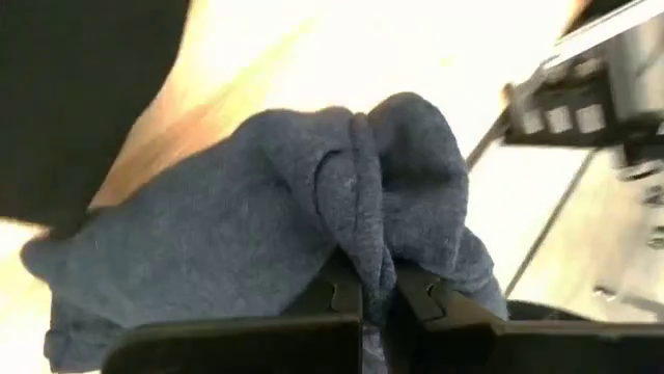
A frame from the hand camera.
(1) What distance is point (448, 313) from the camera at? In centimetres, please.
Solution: 6 cm.
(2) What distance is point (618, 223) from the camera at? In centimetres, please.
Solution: 302 cm.
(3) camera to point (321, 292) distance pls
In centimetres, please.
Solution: 7 cm.
